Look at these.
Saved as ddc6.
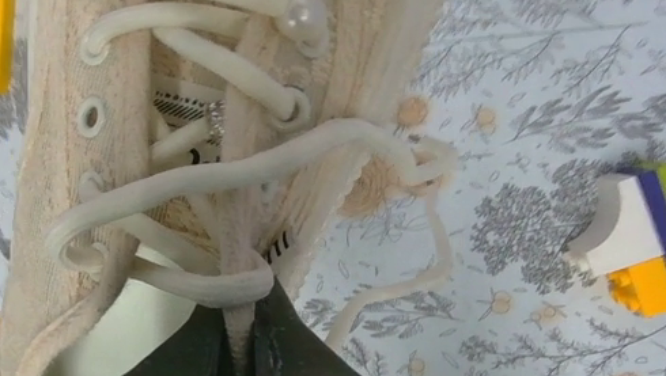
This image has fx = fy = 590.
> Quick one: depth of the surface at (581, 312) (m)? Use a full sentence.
The surface at (581, 312) sits 0.393m from the camera.
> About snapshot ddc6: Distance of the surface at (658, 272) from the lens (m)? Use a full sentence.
The surface at (658, 272) has a depth from the camera of 0.358m.
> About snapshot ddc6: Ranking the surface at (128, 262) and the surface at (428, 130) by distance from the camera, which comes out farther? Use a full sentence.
Ranking the surface at (128, 262) and the surface at (428, 130) by depth, the farther comes out as the surface at (428, 130).
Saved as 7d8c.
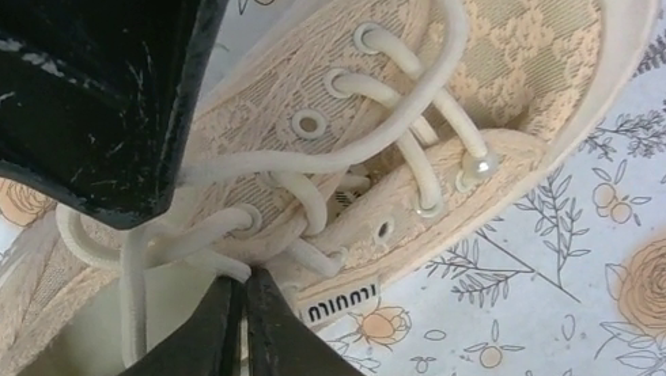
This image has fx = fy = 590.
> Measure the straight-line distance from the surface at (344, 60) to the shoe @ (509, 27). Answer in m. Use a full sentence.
The distance of the surface at (344, 60) from the shoe @ (509, 27) is about 0.057m.
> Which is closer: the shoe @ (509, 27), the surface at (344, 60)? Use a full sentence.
From the camera's viewpoint, the closer of the shoe @ (509, 27) and the surface at (344, 60) is the surface at (344, 60).
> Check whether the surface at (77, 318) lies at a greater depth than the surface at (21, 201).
No
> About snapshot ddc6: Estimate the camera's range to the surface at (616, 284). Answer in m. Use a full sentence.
The camera is separated from the surface at (616, 284) by 0.381m.
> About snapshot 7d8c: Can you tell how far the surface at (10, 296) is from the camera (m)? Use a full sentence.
In camera coordinates, the surface at (10, 296) has a depth of 0.146m.
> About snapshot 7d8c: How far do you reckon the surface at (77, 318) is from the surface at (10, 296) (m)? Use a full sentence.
The real-world distance between the surface at (77, 318) and the surface at (10, 296) is approximately 0.025m.
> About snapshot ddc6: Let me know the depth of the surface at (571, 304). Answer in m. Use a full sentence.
The scene depth at the surface at (571, 304) is 0.393m.
